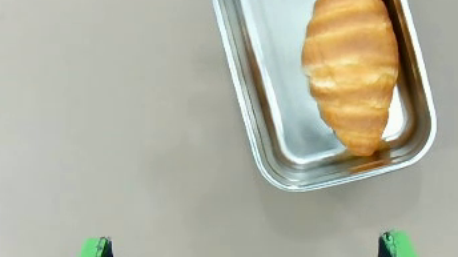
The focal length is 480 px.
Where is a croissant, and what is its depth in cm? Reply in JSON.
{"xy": [350, 53], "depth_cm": 32.2}
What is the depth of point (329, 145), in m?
0.375
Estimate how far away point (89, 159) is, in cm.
42.7
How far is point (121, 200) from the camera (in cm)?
42.2
